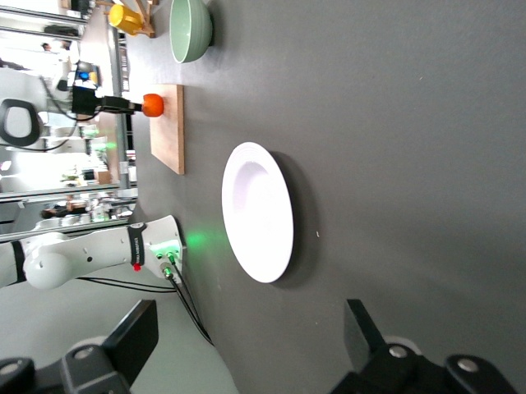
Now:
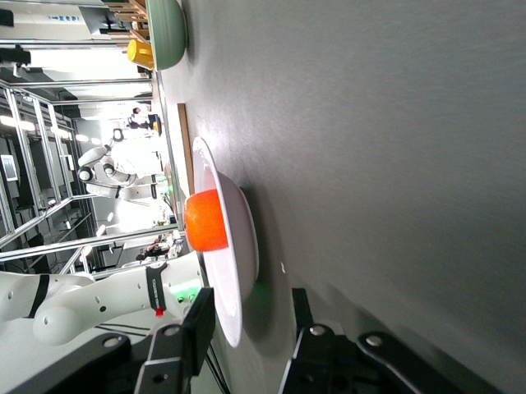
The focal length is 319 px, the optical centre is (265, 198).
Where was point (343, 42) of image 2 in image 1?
[394, 140]
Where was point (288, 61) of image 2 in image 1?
[351, 128]
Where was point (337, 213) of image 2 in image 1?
[373, 210]
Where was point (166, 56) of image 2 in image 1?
[194, 54]
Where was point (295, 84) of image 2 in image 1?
[355, 142]
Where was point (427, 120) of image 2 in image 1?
[428, 186]
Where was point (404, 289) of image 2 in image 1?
[406, 243]
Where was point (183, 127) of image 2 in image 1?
[180, 107]
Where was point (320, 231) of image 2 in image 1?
[357, 217]
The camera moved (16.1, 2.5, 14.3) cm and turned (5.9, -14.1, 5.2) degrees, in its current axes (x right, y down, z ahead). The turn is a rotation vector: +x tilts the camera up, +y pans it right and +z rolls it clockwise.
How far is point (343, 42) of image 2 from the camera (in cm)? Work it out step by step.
In image 1: (394, 140)
Lens distortion: small
Corrected for the turn = (394, 140) rotated by (-5.9, 14.1, -5.2) degrees = (489, 151)
Parallax in x = 489 − 343 = 146 px
Pixels from centre = 489 − 265 = 224 px
Depth = (focal length × move right − pixels from centre × move ahead) ÷ parallax = (319 × 16.1 − 224 × 14.3) ÷ 146 = (5135.9 − 3203.2) ÷ 146 = 1932.7 ÷ 146 = 13.2 cm
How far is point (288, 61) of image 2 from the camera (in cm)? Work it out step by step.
In image 1: (351, 128)
Lens distortion: small
Corrected for the turn = (351, 128) rotated by (-5.9, 14.1, -5.2) degrees = (434, 145)
Parallax in x = 434 − 288 = 146 px
Pixels from centre = 434 − 265 = 169 px
Depth = (focal length × move right − pixels from centre × move ahead) ÷ parallax = (319 × 16.1 − 169 × 14.3) ÷ 146 = (5135.9 − 2416.7) ÷ 146 = 2719.2 ÷ 146 = 18.6 cm
